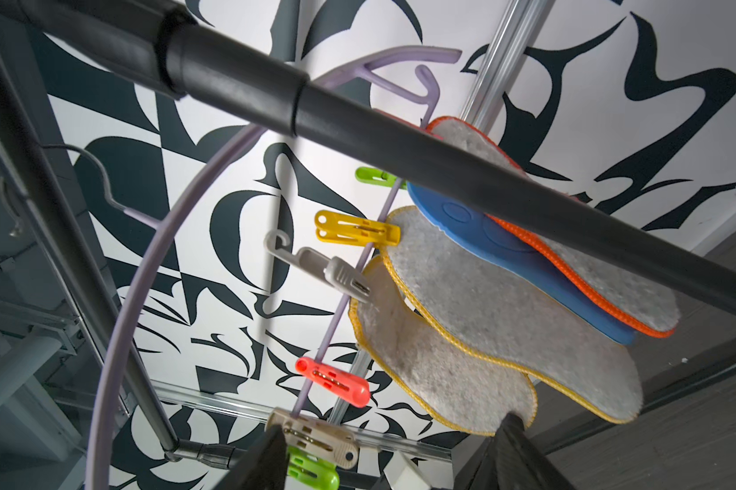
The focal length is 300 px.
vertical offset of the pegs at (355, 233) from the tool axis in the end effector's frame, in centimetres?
up by 2.2
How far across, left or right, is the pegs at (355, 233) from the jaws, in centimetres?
left by 2.8
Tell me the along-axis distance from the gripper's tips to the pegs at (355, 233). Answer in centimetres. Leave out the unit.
11.6
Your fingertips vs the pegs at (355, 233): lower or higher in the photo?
lower
